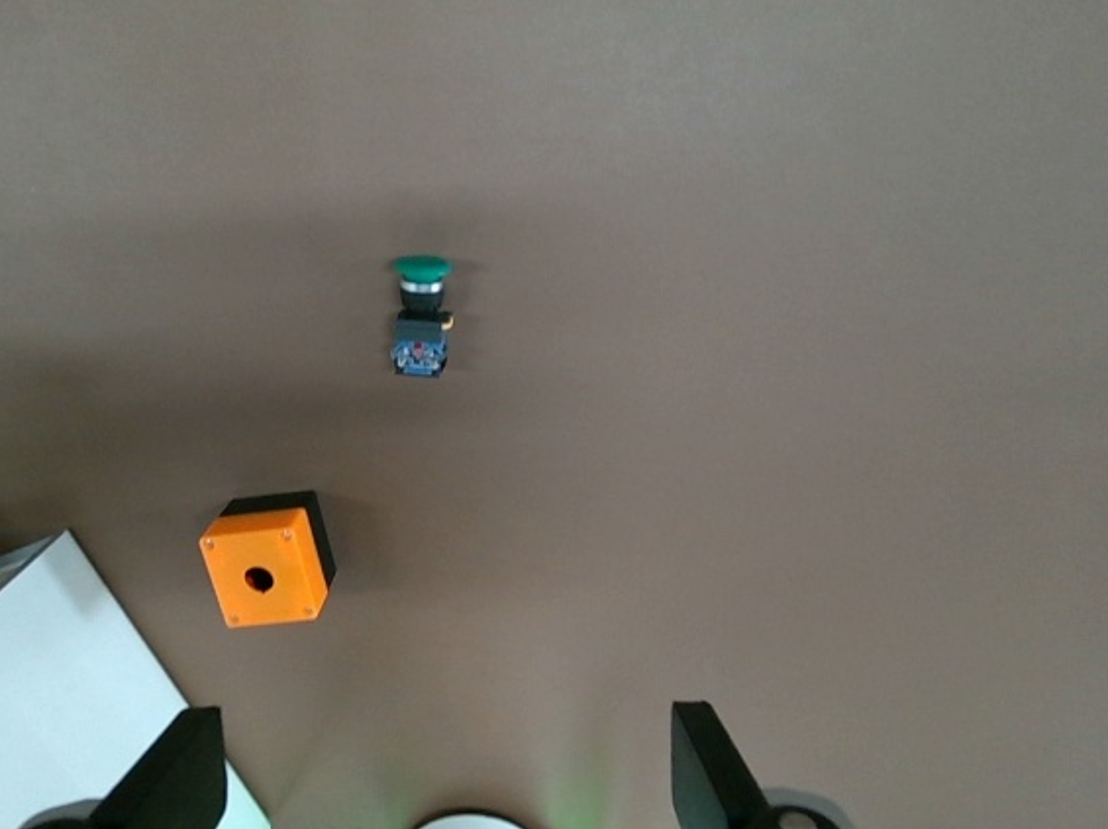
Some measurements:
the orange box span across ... 90 mm
